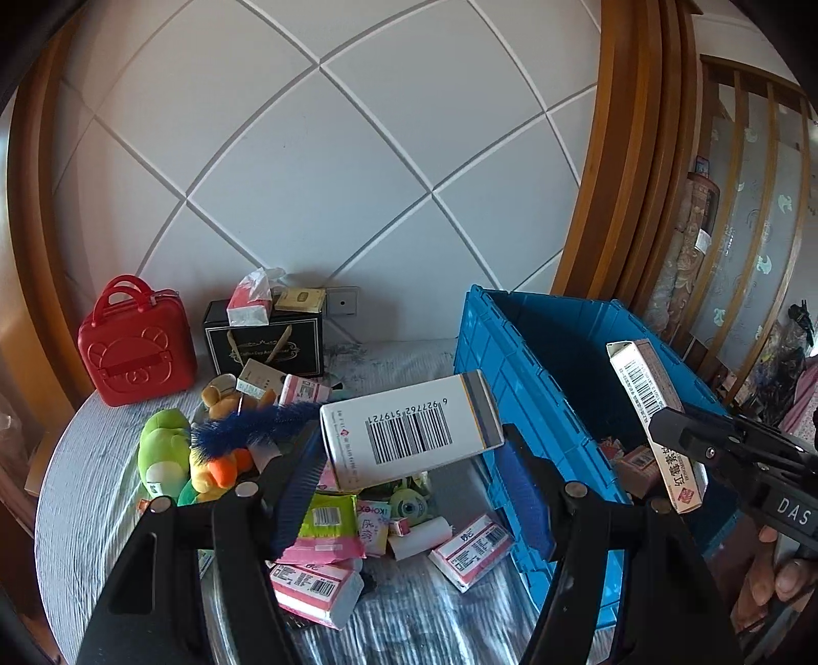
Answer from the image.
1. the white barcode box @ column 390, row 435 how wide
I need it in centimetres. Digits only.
3
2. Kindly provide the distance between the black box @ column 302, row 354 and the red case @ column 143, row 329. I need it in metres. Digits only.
0.39
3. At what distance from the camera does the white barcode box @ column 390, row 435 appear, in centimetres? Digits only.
10
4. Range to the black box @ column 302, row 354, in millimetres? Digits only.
709
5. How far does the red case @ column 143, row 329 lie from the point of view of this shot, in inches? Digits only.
20
